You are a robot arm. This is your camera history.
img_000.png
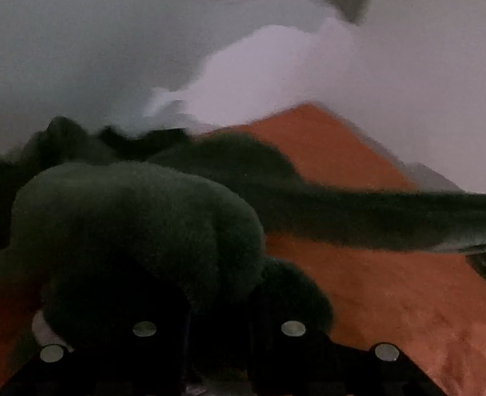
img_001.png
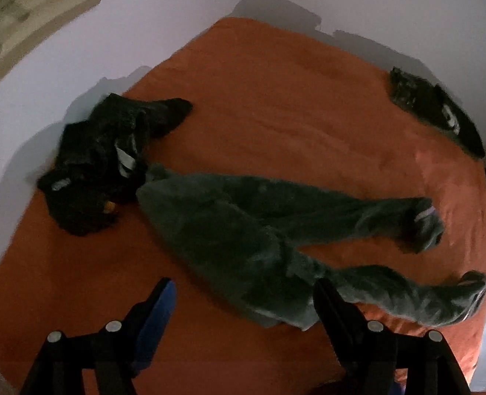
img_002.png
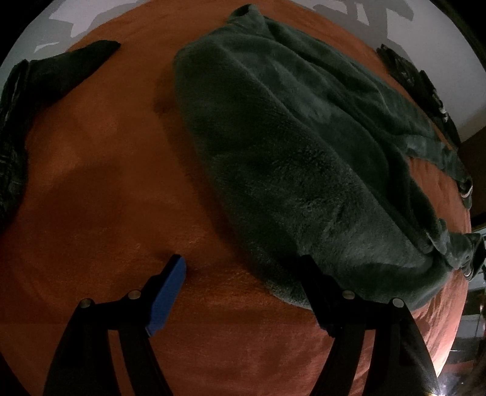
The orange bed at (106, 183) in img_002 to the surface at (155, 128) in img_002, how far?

Approximately 6.0 cm.

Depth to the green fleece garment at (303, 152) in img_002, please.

About 11.2 cm.

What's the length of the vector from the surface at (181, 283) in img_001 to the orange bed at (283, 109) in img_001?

Looks like 52.6 cm.

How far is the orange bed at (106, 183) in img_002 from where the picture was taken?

11.8 cm, roughly.

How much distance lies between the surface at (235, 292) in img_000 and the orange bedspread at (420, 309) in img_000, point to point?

They're about 65.4 cm apart.

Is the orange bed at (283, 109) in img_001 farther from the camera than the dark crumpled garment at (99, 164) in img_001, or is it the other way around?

It's the orange bed.

